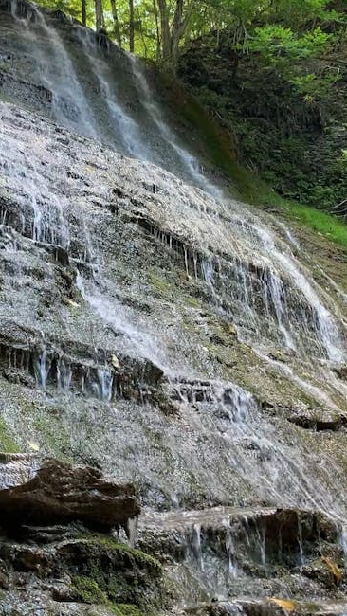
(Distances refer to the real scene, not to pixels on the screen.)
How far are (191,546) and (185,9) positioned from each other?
55.2 ft

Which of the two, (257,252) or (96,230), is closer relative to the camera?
(96,230)

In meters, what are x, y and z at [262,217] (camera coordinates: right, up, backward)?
(1.59, 1.63, -11.24)

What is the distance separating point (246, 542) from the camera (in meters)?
3.51

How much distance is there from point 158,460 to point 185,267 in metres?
3.51

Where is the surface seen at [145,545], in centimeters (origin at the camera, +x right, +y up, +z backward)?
(-14, -116, -315)

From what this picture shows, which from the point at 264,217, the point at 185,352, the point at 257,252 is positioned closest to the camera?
the point at 185,352

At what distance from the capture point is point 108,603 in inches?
105

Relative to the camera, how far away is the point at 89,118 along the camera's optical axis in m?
11.6

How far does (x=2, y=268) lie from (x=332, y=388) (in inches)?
143

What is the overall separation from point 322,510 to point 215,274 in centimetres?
365

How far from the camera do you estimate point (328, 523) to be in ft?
12.7

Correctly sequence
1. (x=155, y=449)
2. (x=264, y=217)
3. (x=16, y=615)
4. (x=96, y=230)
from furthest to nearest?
(x=264, y=217) → (x=96, y=230) → (x=155, y=449) → (x=16, y=615)

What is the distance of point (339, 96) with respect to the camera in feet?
54.7

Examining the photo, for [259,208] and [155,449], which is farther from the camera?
[259,208]

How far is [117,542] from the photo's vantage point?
117 inches

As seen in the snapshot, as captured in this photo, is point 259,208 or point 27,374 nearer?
point 27,374

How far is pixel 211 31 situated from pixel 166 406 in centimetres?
1664

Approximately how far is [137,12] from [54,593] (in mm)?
21805

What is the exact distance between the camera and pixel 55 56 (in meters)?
13.2

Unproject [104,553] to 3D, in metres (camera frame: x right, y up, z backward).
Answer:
(-0.30, -1.08, -2.84)

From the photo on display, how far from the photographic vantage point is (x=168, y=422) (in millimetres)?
4637

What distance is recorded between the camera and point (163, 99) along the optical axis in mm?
14073
